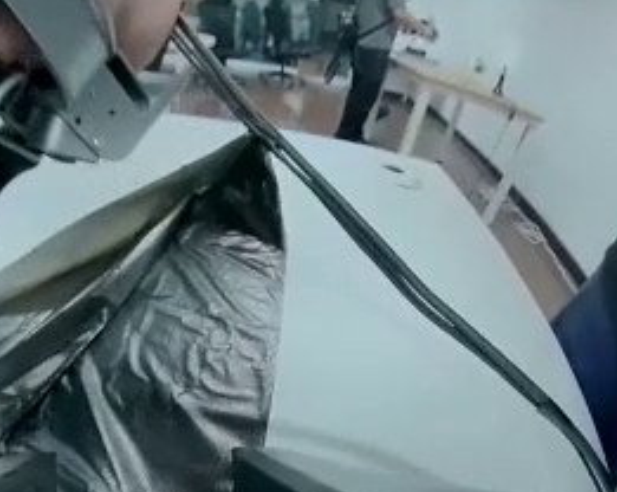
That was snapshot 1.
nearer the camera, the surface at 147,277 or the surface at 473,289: the surface at 147,277
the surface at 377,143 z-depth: 128.9 in
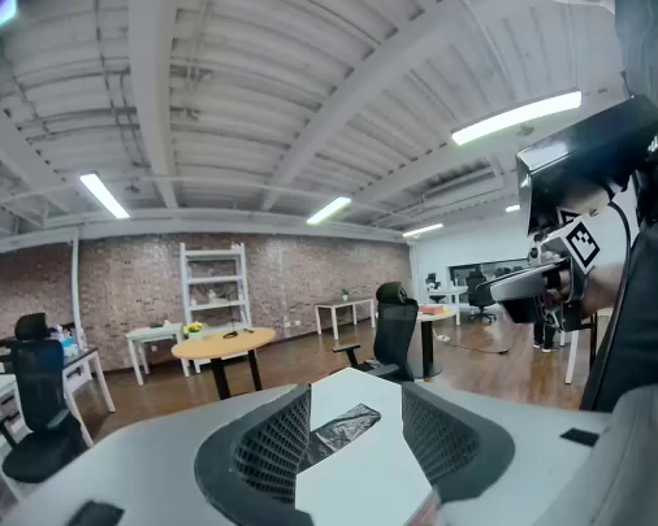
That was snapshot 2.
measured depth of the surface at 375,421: 18.2 in
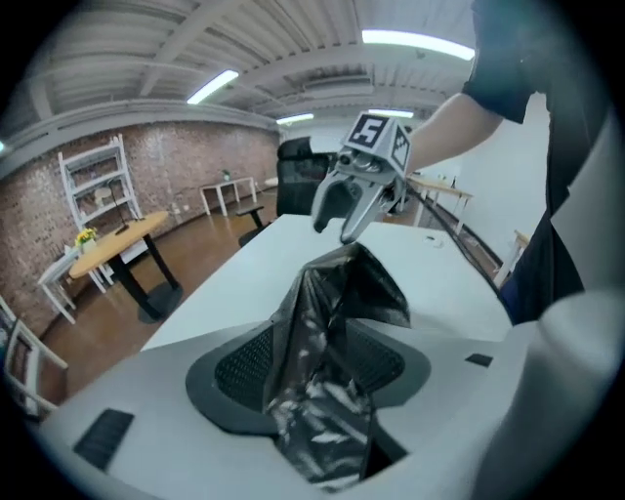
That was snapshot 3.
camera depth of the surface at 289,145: 38.9 in
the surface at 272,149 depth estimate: 214.1 in
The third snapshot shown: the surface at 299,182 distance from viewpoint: 42.5 in
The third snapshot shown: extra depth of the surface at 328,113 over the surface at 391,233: 152.3 in
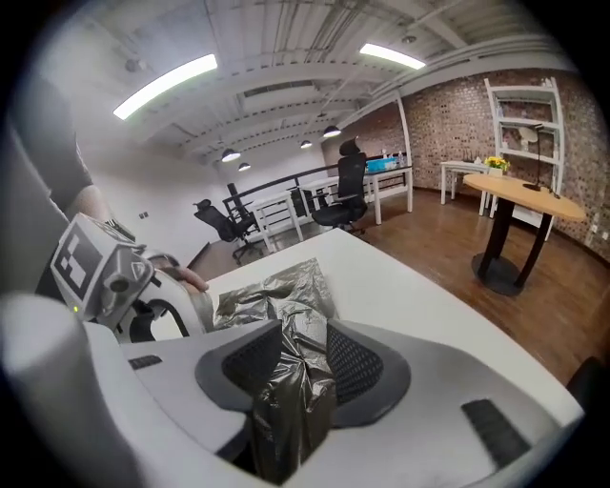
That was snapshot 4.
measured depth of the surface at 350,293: 8.9 in
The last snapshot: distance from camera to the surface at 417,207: 86.4 in
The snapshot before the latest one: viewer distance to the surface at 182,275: 56.2 in
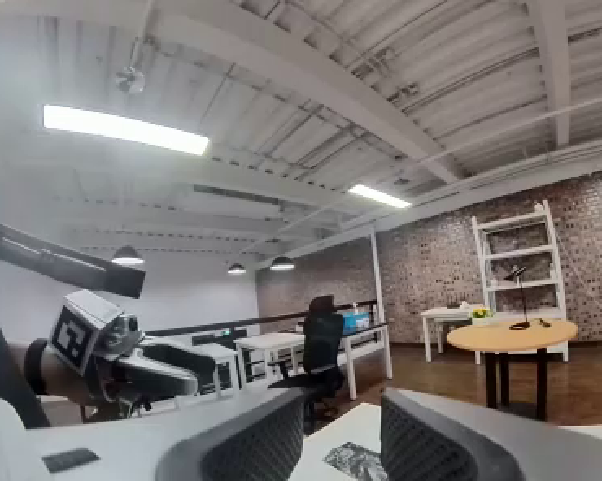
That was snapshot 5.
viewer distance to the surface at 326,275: 239.2 in
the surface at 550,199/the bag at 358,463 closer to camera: the bag at 358,463
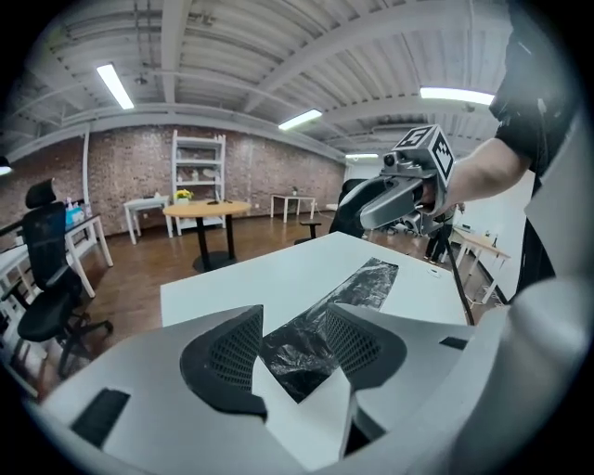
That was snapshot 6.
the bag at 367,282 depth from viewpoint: 14.3 in
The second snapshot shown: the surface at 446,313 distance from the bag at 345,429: 71.6 in
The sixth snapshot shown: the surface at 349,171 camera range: 240.1 in
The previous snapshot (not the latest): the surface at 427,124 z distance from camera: 98.6 in
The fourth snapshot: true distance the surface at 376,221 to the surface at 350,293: 84.6 in
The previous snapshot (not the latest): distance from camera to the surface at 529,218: 90.4 in
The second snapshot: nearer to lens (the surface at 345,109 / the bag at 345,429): the bag at 345,429
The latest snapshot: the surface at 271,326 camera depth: 8.8 in
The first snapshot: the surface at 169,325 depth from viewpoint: 7.4 in
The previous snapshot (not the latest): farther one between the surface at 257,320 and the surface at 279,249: the surface at 279,249
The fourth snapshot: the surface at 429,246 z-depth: 51.8 in
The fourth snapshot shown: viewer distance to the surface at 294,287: 10.0 in
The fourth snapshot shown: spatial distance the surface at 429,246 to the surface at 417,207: 51.6 in
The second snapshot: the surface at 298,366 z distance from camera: 108.5 in
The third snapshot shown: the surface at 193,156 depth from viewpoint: 105.1 in
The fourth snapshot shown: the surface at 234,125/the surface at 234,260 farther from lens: the surface at 234,125
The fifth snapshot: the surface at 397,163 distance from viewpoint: 133.4 in
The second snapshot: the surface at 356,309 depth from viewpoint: 213.1 in
